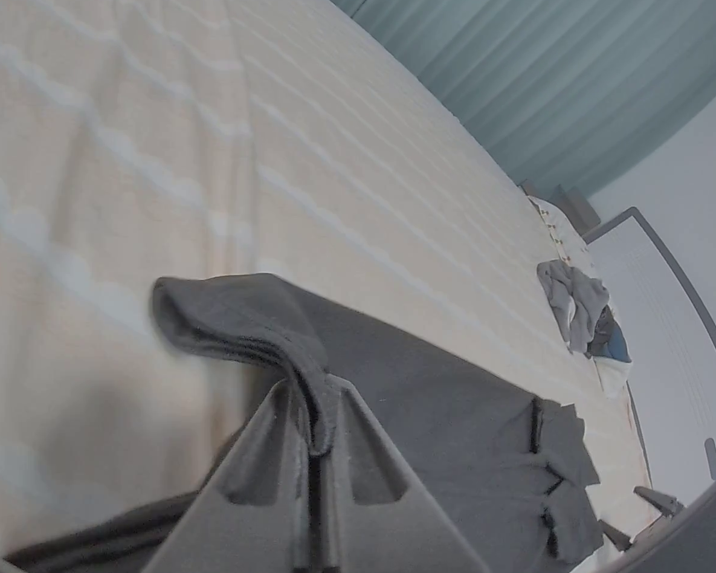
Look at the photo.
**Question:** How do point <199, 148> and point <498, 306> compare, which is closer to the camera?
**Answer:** point <199, 148>

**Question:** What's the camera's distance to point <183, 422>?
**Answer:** 0.113 m

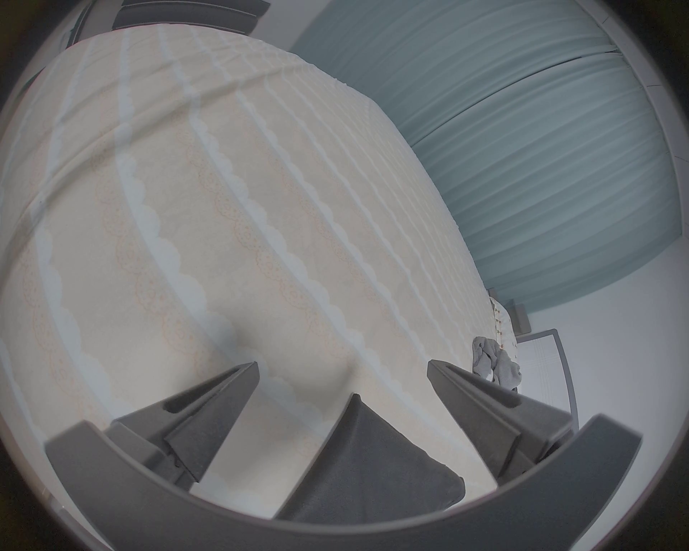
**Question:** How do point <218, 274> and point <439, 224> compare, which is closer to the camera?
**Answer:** point <218, 274>

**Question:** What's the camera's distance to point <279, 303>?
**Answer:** 0.132 m

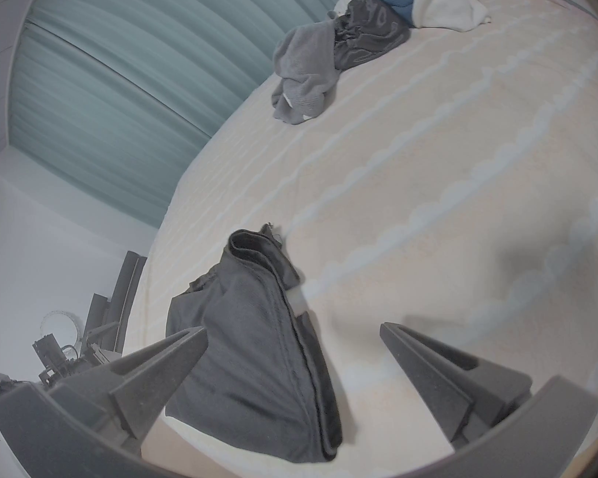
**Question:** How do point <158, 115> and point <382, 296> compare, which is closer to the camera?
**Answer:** point <382, 296>

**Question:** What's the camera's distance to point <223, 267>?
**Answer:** 0.236 m

